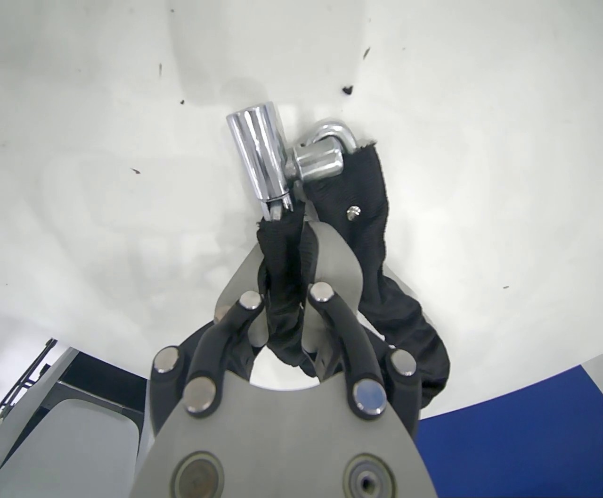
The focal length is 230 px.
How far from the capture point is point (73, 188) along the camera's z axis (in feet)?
0.367

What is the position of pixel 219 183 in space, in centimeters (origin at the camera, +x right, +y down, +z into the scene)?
(-3.8, -2.7, 11.0)

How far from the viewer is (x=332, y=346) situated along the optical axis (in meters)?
0.073

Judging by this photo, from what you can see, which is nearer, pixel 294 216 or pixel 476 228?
pixel 294 216

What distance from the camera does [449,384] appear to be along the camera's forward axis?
24.1 cm

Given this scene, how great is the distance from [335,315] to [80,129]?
135 millimetres

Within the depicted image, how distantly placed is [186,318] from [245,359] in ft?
0.389

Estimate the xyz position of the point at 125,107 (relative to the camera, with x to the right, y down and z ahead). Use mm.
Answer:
(-72, -55, 90)

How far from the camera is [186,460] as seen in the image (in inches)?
1.84

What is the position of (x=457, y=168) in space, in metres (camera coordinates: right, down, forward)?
(0.076, -0.033, 0.103)

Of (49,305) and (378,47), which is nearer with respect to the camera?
(378,47)

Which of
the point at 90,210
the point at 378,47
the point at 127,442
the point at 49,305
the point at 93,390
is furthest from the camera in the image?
the point at 93,390

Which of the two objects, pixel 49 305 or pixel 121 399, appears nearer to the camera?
pixel 49 305

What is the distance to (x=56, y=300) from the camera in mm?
167

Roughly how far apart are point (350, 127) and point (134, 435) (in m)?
0.518

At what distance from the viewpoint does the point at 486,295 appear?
0.154m

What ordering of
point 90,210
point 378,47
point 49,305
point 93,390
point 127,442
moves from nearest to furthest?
point 378,47, point 90,210, point 49,305, point 127,442, point 93,390

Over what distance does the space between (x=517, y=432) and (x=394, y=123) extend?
1.424ft

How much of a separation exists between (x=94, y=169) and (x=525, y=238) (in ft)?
0.784

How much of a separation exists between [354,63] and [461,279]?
5.59 inches

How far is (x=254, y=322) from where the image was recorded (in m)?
0.081

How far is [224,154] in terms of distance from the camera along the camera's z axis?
0.102 m

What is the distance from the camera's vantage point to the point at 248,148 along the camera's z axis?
0.084m
